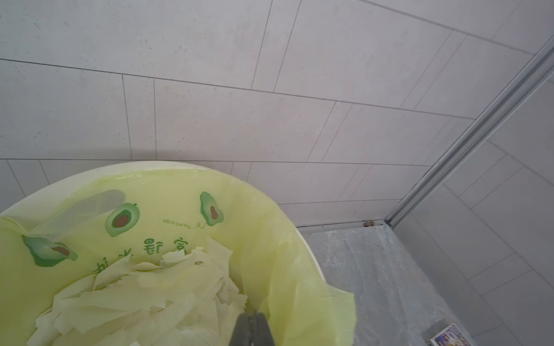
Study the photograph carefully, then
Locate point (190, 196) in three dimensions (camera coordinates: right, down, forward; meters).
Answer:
(-0.100, 0.026, 0.267)

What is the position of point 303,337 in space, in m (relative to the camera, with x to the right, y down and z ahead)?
(0.020, 0.121, 0.188)

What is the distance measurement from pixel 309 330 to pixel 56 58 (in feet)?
1.210

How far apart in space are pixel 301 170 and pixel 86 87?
0.378 m

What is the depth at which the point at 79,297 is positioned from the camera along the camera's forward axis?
22.7 centimetres

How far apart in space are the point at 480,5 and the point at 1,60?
2.034 ft

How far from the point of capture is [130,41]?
26.9 centimetres

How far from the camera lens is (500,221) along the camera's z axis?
0.578 m

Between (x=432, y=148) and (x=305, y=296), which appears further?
(x=432, y=148)

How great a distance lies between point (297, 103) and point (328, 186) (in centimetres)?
24.1

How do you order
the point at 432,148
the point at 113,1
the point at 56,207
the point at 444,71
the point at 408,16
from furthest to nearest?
the point at 432,148 > the point at 444,71 > the point at 408,16 > the point at 113,1 > the point at 56,207

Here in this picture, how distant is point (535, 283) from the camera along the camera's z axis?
1.732 ft

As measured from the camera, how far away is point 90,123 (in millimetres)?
307

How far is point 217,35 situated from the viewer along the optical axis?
0.296 m

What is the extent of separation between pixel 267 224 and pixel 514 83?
1.935ft

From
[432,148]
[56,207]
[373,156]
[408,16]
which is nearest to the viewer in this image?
[56,207]

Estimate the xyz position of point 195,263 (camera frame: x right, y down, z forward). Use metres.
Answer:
(-0.105, 0.108, 0.295)

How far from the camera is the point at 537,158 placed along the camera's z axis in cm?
53.2

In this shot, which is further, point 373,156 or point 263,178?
point 373,156

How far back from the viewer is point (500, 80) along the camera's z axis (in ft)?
1.713

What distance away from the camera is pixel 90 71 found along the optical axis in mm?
272

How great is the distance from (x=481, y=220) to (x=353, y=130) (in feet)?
1.285
